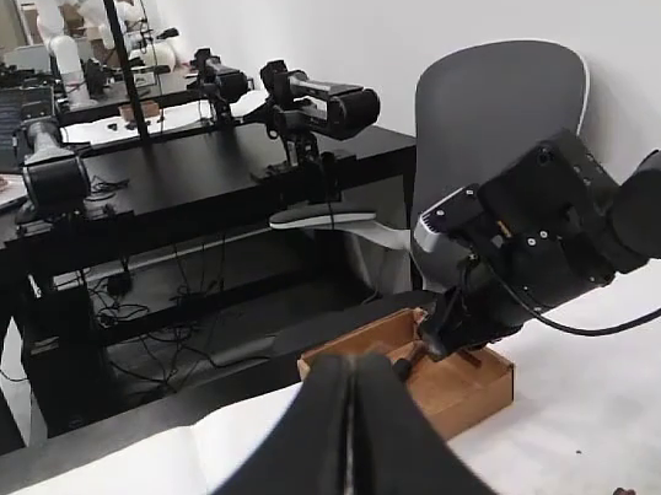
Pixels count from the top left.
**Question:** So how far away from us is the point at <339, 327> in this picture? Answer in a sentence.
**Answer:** The point at <339, 327> sits about 1.29 meters away.

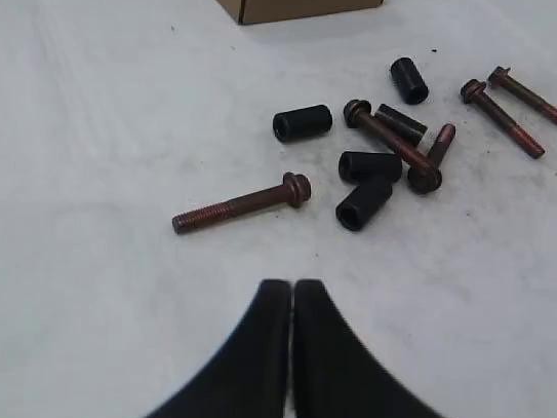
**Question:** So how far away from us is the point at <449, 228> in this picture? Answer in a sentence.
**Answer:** The point at <449, 228> sits about 0.29 meters away.

